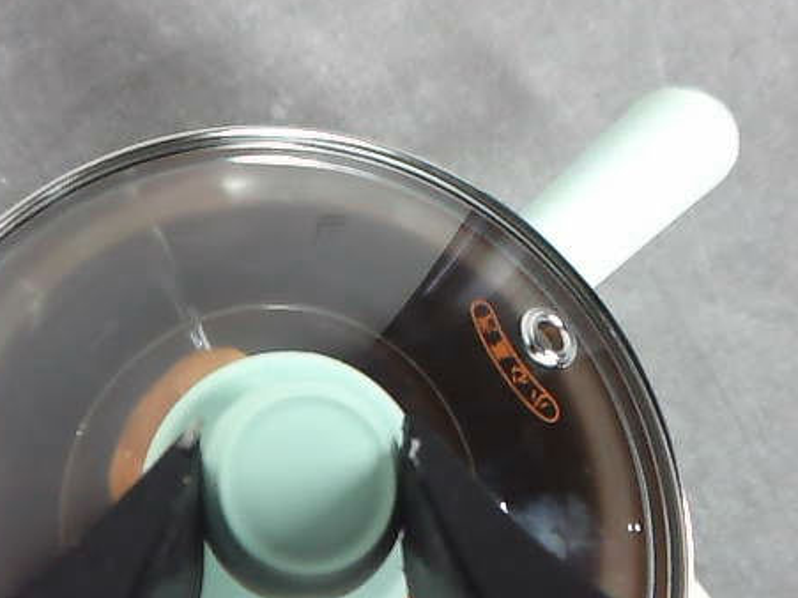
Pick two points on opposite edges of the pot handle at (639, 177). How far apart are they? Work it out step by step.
Real size: about 3.0 cm
Endpoints: (600, 135), (676, 217)
Size in the image = sqrt((676 - 600)^2 + (217 - 135)^2) = 112 px
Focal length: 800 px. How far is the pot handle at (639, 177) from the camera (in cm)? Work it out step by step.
Distance from the camera = focal length * real size / size in the image = 800 * 3.0 / 112 = 21.4 cm
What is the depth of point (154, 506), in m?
0.096
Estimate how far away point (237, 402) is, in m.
0.119
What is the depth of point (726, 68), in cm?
36.8
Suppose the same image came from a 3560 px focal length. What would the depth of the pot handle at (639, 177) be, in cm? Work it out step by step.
Distance from the camera = focal length * real size / size in the image = 3560 * 3.0 / 112 = 95.4 cm
